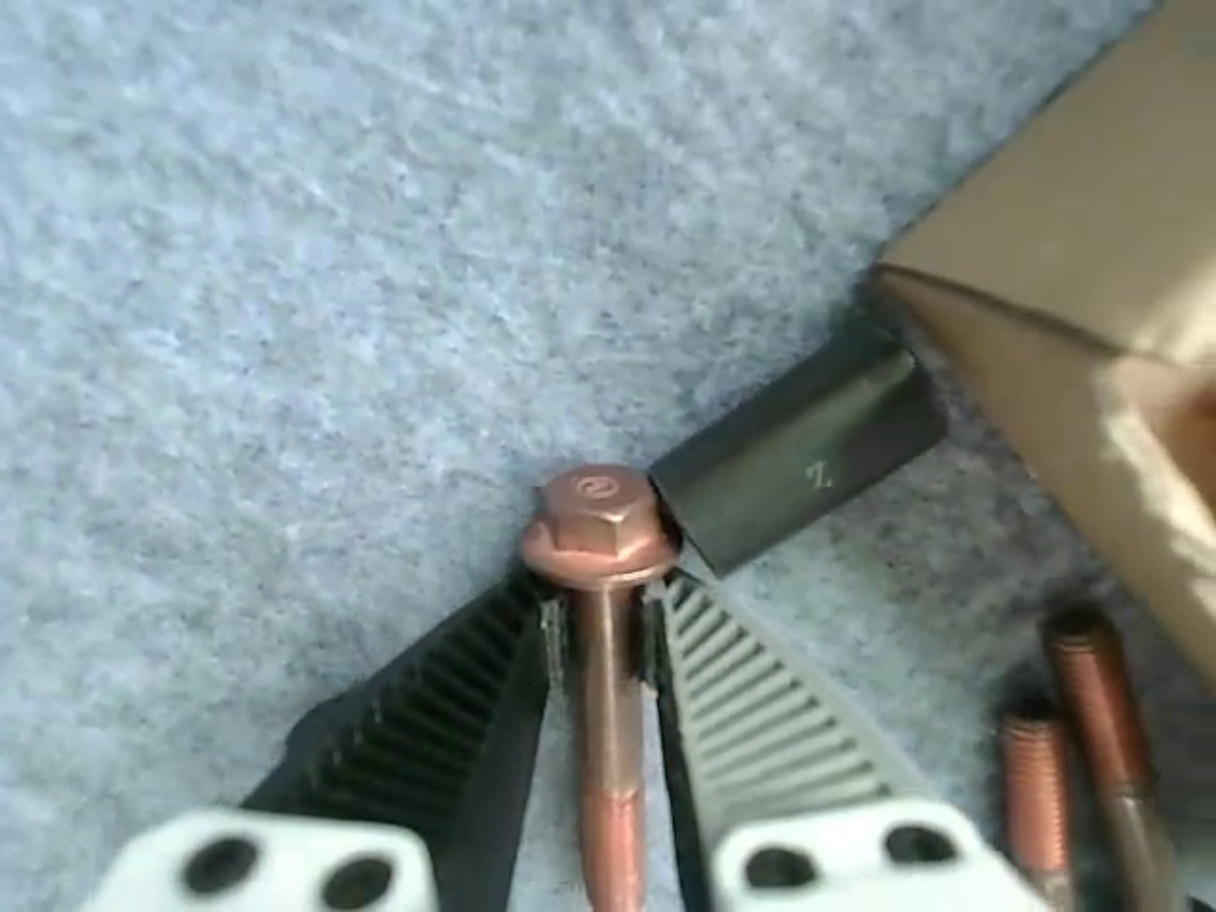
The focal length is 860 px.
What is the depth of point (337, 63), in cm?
9.9
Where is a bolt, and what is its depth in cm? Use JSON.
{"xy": [608, 762], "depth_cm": 11.8}
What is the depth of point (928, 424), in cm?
10.7
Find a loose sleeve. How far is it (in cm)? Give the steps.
Pixel: (798, 458)
Edge pixels: (673, 517), (918, 361)
Span in pixels = √((918 - 673)² + (517 - 361)²) = 290 px
Physical span ≈ 3.5 cm
Distance from the camera = focal length · physical span / span in pixels = 860 · 3.5 / 290 = 10.4 cm
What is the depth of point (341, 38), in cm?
9.8
